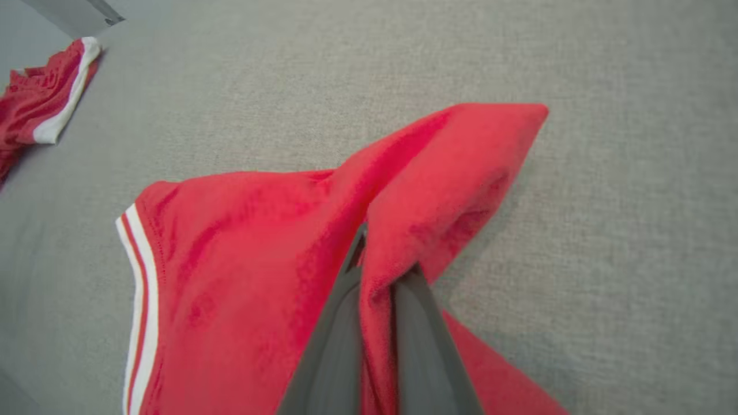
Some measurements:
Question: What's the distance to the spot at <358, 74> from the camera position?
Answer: Depth: 19 centimetres.

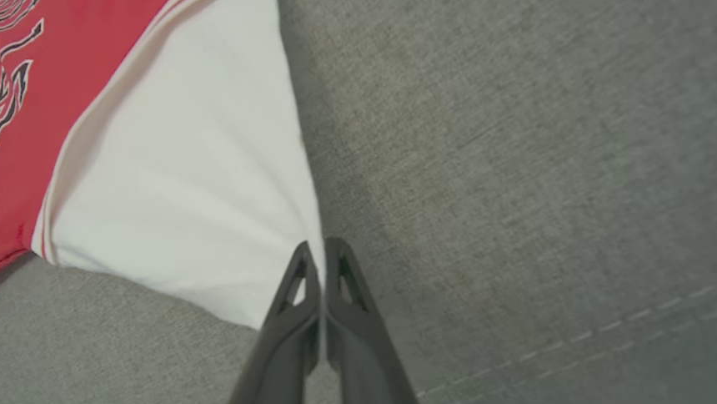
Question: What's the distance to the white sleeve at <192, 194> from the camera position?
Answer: Depth: 13 centimetres.

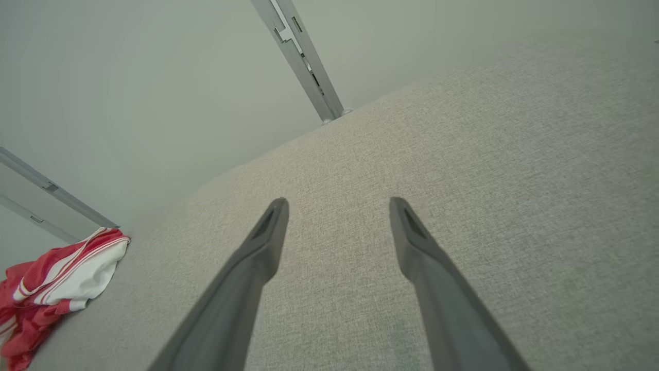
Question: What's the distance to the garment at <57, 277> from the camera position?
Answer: Depth: 39 centimetres.

